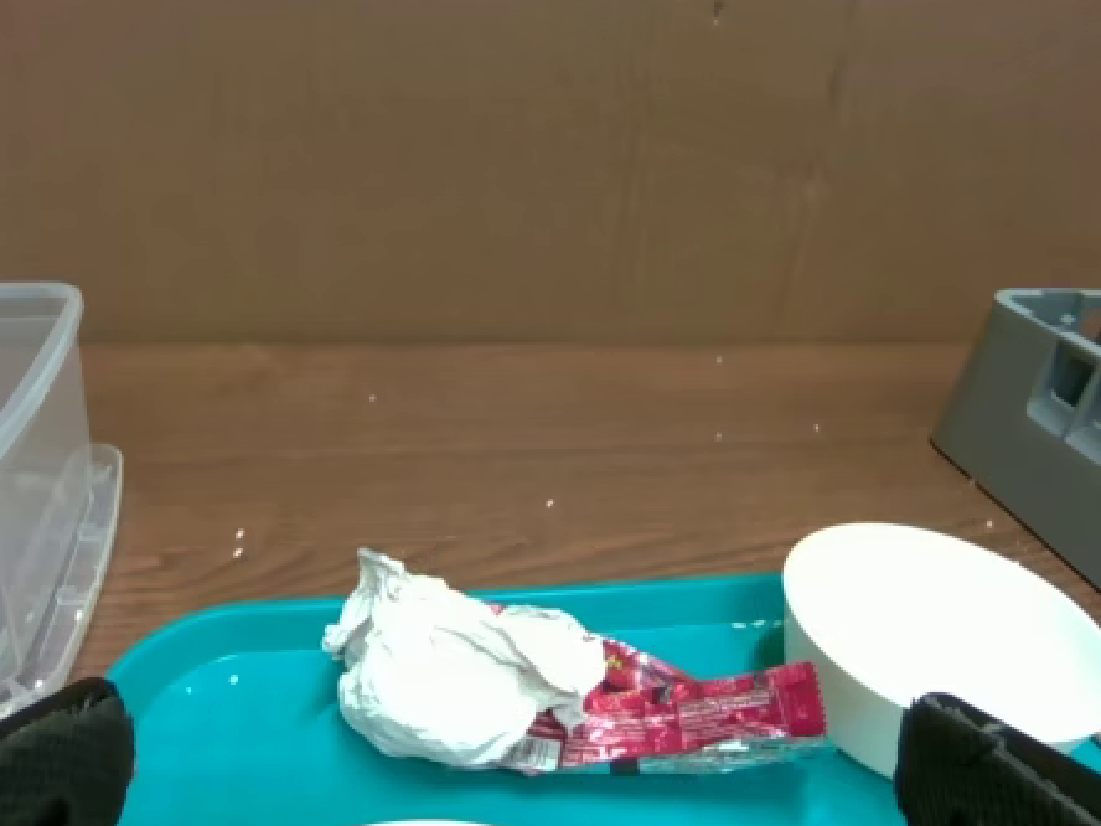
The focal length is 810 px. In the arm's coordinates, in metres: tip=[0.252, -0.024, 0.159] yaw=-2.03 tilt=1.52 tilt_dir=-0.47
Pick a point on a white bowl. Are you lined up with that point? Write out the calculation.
White bowl: at (921, 618)
Spot straight below the gripper: below the picture
Offset right in the picture ≈ 0.169 m
Offset up in the picture ≈ 0.173 m
Picture right, in the arm's axes = (cos(yaw), sin(yaw)) = (cos(-2.03), sin(-2.03)) = (-0.443, -0.896)
Picture up, in the arm's axes = (-sin(yaw), cos(yaw)) = (0.896, -0.443)
Move = offset right × picture right + offset up × picture up = 0.169 × (-0.443, -0.896) + 0.173 × (0.896, -0.443) = (0.080, -0.228) m
Target = tip + move = (0.252, -0.024) + (0.080, -0.228) = (0.332, -0.252) m
Length of the move = √(0.080² + (-0.228)²) = 0.242 m
Lined up (within 0.02 m)? 0.242 ≥ 0.02, so no
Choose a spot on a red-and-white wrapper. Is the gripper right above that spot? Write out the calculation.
Red-and-white wrapper: at (673, 723)
Spot straight below the gripper: below the picture
Offset right in the picture ≈ 0.066 m
Offset up in the picture ≈ 0.131 m
Picture right, in the arm's axes = (cos(yaw), sin(yaw)) = (cos(-2.03), sin(-2.03)) = (-0.443, -0.896)
Picture up, in the arm's axes = (-sin(yaw), cos(yaw)) = (0.896, -0.443)
Move = offset right × picture right + offset up × picture up = 0.066 × (-0.443, -0.896) + 0.131 × (0.896, -0.443) = (0.088, -0.117) m
Target = tip + move = (0.252, -0.024) + (0.088, -0.117) = (0.340, -0.141) m
Length of the move = √(0.088² + (-0.117)²) = 0.146 m
Lined up (within 0.02 m)? 0.146 ≥ 0.02, so no
